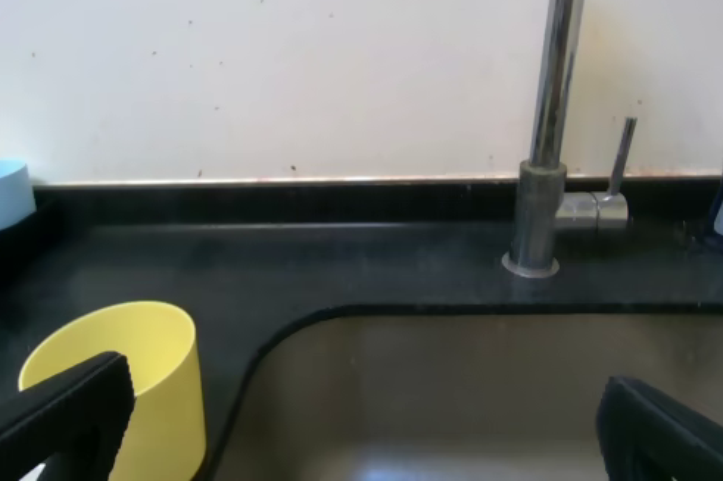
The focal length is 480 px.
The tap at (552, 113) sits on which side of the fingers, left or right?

right

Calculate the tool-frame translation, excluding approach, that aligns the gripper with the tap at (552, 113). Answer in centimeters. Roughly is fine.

14 cm to the right, then 3 cm down

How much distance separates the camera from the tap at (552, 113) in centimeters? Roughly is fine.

37 cm

